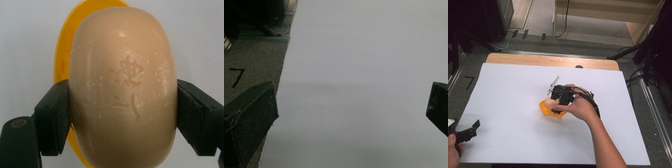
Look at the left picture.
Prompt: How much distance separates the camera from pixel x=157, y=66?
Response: 69 millimetres.

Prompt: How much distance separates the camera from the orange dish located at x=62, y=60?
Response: 118 millimetres.

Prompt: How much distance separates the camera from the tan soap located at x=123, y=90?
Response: 66 millimetres.

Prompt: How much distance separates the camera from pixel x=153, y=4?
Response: 170 millimetres.

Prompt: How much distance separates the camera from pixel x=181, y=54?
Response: 170 millimetres.

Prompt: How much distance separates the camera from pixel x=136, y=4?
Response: 170 millimetres.

